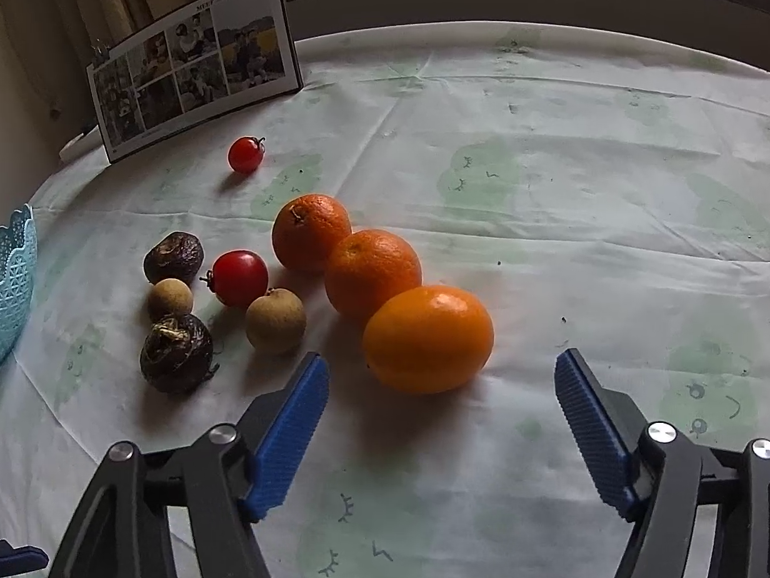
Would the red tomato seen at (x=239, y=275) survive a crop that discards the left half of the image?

no

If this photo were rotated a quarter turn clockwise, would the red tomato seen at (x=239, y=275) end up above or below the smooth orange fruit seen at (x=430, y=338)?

above

